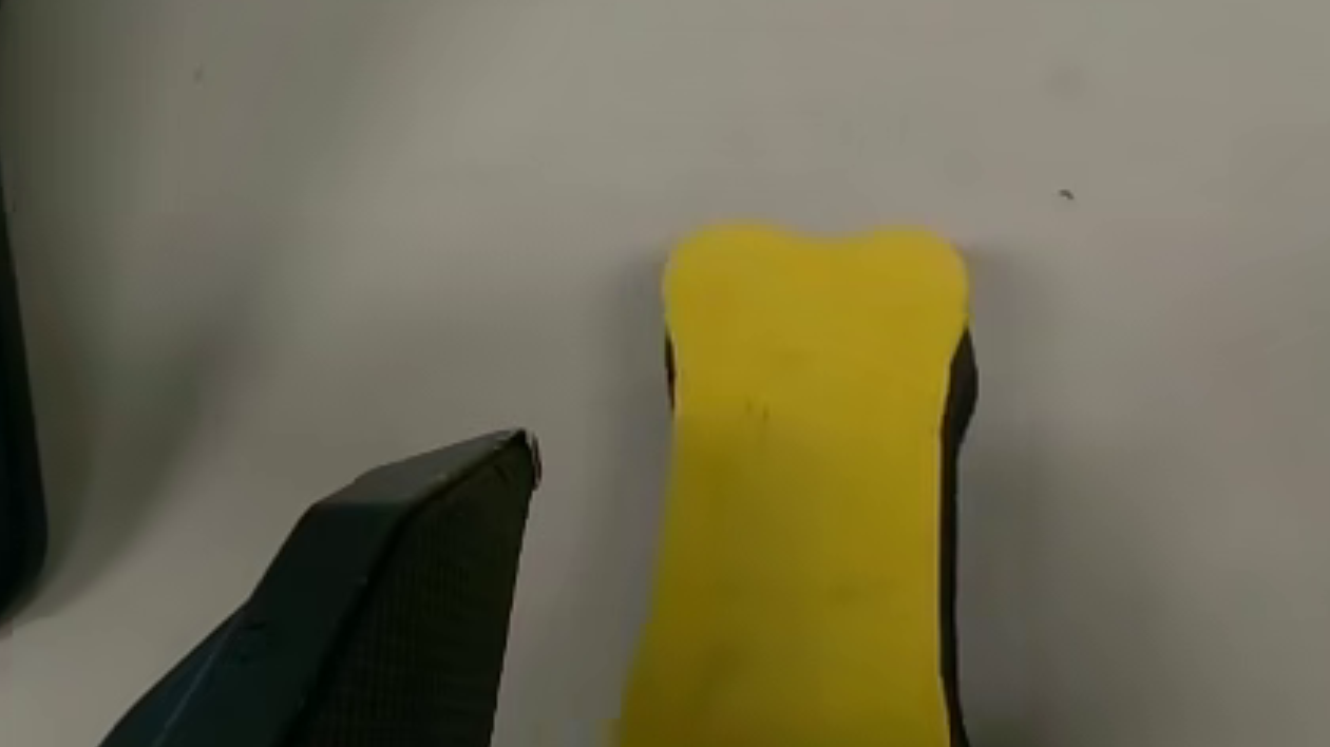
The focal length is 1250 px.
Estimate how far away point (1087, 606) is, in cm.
14.1
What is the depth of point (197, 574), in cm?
14.2
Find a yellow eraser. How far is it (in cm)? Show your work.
Pixel: (793, 726)
Edges: (660, 558), (954, 558)
Apparent size = 954 - 660 = 294 px
True size ~ 3.1 cm
Depth = focal length * true size / apparent size = 1250 * 3.1 / 294 = 13.2 cm
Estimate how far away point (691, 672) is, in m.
0.125
